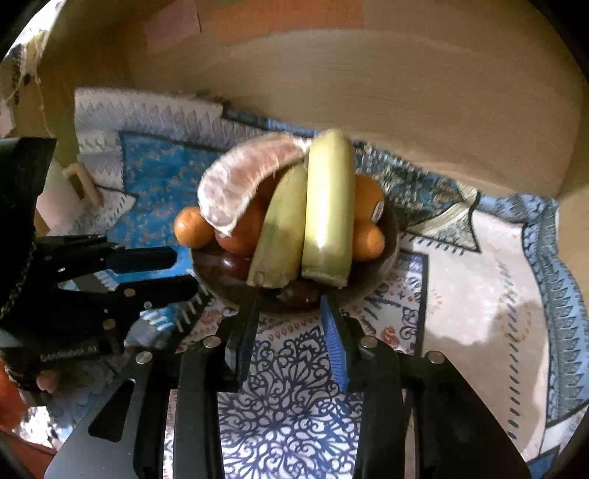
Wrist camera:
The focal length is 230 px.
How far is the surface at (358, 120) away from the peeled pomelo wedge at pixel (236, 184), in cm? 18.8 centimetres
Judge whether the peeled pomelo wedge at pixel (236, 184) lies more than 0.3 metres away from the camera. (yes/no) No
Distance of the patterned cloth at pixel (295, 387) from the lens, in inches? 4.9 inches
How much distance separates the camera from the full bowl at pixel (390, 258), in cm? 16.8 centimetres
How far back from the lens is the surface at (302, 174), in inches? 7.2 inches
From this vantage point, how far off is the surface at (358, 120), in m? 0.249 metres
